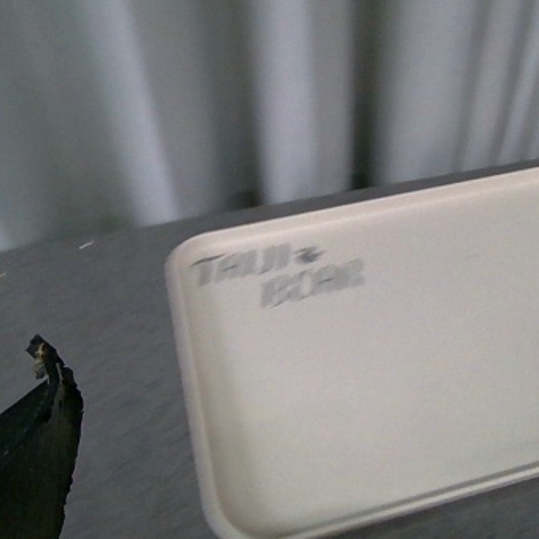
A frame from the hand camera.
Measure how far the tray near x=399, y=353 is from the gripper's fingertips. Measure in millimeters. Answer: Distance is 358 millimeters.
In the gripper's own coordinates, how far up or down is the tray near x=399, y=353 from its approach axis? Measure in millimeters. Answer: You'd move 213 millimeters down.
